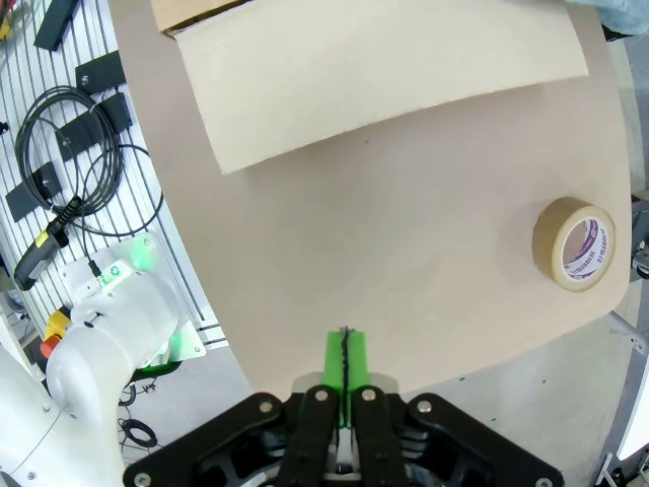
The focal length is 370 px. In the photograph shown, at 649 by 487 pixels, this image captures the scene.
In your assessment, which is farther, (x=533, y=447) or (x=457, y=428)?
(x=533, y=447)

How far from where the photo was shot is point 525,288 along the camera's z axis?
1.387 feet

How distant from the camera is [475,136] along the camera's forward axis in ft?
1.19

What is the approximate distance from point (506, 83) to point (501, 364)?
1.62 metres

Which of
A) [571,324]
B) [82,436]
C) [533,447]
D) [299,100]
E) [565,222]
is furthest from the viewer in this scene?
[533,447]

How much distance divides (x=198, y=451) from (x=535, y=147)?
43.7 centimetres

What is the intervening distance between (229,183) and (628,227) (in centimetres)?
54.6

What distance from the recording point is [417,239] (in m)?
0.40

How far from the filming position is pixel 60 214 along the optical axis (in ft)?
1.63

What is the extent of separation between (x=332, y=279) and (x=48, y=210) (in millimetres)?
517

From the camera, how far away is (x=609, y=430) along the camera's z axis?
1797 millimetres

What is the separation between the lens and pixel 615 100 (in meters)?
0.34

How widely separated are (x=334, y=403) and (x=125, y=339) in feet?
1.45

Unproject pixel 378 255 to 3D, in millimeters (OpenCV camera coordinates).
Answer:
(61, 3, 406)

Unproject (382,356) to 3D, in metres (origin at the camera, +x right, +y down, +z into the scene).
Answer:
(0.075, 0.135, 0.450)

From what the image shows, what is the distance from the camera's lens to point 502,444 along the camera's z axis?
7.5cm

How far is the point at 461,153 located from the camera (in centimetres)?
36.9

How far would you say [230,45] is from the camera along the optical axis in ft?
0.78

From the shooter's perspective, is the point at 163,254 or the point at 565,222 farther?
the point at 163,254

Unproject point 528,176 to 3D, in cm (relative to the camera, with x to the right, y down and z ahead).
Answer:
(24.2, -9.0, 37.6)

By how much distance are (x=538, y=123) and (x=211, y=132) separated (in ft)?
1.17

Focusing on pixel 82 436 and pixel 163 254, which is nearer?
pixel 82 436

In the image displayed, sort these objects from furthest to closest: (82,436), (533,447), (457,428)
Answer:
(533,447) → (82,436) → (457,428)
